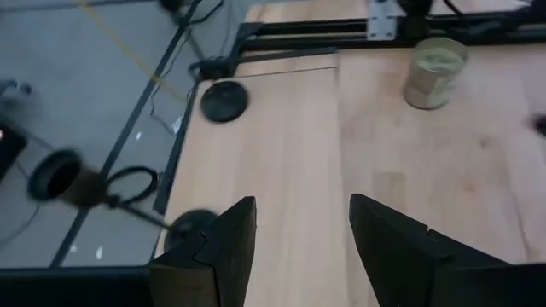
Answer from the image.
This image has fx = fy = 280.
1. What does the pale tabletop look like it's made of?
Light-coloured wood
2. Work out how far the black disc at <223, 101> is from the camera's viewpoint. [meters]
0.36 m
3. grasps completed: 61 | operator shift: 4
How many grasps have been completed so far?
61 grasps
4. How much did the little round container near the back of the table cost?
Can't tell from the photo
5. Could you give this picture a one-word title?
Workbench
